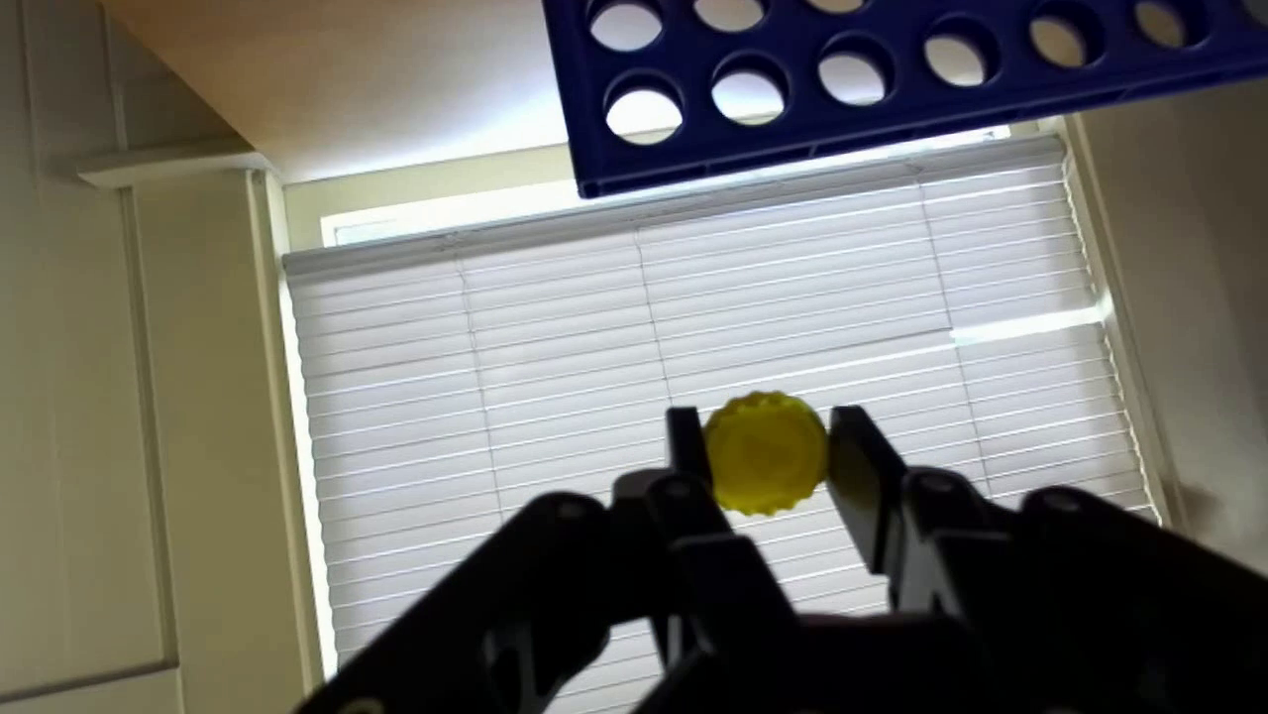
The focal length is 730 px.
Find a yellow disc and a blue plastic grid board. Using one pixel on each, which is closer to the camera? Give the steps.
Yellow disc: pixel (764, 432), depth ≈ 16.0 cm
Blue plastic grid board: pixel (1133, 67), depth ≈ 23.2 cm
Compare the depths: 16.0 < 23.2
Closer to the camera: yellow disc
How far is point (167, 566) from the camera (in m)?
0.687
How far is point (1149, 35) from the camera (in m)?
0.240
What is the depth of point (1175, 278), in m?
0.797
